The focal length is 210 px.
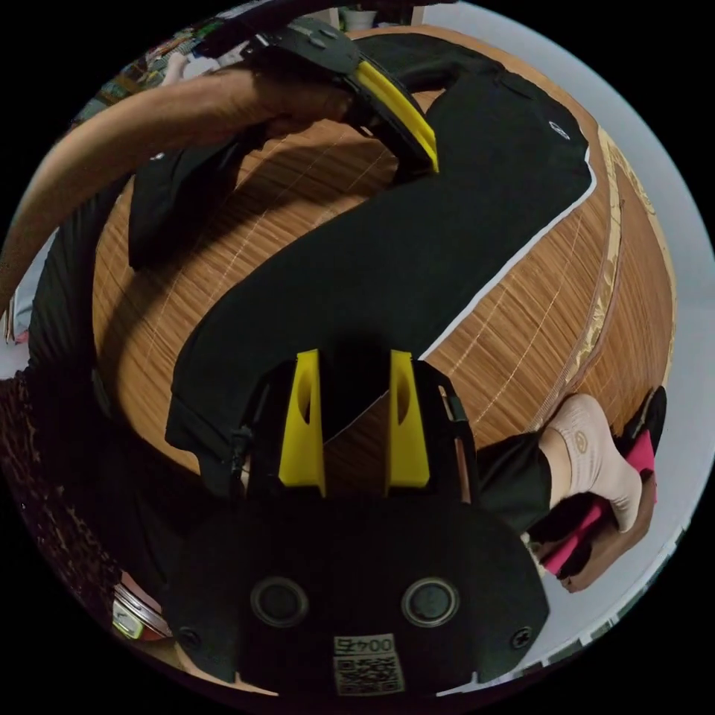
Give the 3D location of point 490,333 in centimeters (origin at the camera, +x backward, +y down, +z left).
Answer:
(-18.3, -2.8, -13.2)

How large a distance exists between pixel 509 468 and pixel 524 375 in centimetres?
10.4

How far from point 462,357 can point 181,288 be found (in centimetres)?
32.1

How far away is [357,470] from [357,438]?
1.66 inches

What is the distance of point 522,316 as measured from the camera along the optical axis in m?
0.179

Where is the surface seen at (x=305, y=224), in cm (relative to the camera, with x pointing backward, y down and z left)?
(-17.2, -13.2, 5.2)

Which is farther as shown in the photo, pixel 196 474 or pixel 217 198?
pixel 196 474

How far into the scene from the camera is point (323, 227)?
0.557ft

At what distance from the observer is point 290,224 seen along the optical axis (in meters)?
0.172

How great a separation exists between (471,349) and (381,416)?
11.1 cm

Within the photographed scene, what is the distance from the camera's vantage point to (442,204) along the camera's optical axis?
6.18 inches

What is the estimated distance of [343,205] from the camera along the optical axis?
0.169 m

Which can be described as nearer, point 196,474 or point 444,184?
point 444,184

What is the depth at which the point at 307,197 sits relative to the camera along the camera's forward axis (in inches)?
6.58

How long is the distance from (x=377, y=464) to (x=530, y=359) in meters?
0.209

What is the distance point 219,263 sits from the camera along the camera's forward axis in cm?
17.8

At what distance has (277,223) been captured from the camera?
6.75 inches

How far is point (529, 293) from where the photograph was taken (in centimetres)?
17.4

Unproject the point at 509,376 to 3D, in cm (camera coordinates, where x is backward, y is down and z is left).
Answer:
(-18.9, 1.7, -16.3)

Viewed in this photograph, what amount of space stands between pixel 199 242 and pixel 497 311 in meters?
0.336

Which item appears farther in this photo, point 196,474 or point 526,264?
point 196,474
